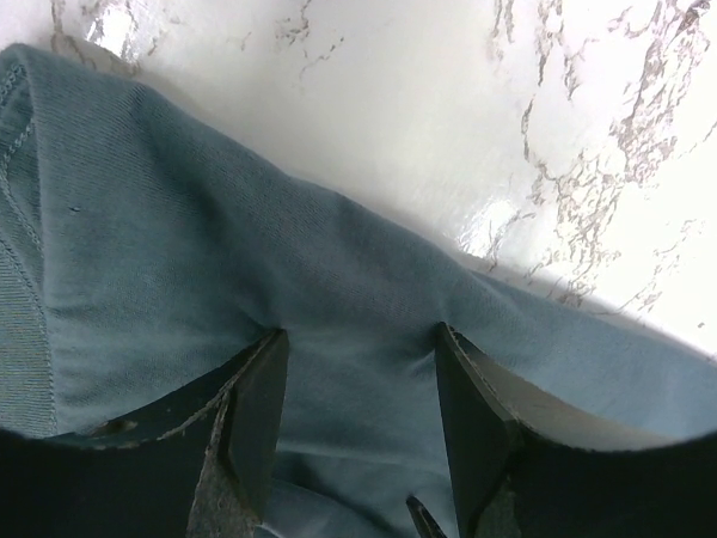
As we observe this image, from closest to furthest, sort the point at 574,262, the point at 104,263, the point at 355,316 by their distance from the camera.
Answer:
1. the point at 104,263
2. the point at 355,316
3. the point at 574,262

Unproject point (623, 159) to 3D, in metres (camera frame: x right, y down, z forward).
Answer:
(0.089, -0.037, 0.156)

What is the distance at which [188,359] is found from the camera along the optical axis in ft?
0.47

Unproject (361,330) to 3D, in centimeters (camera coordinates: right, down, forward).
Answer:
(0.1, 1.9, 14.8)

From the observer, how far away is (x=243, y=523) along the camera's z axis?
0.315ft

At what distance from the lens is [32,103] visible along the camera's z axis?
3.94 inches

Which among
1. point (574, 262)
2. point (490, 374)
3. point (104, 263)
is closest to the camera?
point (490, 374)

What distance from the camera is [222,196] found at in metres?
0.12

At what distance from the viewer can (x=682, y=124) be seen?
155mm

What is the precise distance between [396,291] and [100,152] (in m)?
0.09

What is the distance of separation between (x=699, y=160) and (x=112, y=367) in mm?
208

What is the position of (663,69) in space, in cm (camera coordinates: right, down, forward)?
(9.5, -6.2, 14.4)

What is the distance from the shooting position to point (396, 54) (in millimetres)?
122

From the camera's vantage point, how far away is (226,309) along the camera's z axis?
0.460 ft

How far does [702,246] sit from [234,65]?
18.7 centimetres

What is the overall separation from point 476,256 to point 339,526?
122mm

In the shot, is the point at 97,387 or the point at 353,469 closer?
the point at 97,387

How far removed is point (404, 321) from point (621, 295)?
0.10m

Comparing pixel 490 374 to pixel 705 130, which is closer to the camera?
pixel 490 374

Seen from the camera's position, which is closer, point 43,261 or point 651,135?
point 43,261

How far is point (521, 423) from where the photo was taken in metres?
0.07

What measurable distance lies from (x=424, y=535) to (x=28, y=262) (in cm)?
17.1

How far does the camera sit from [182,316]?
137 millimetres
